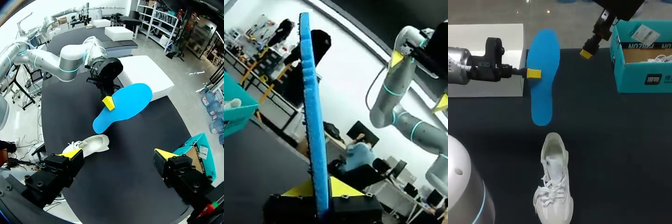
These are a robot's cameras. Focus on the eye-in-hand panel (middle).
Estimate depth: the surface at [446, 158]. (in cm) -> About 43.9 cm
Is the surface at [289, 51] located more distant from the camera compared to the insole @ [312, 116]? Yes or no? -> Yes
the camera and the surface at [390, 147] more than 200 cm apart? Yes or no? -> Yes
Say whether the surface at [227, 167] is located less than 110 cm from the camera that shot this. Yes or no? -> Yes
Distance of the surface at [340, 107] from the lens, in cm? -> About 335.4 cm
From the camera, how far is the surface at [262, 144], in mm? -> About 799 mm
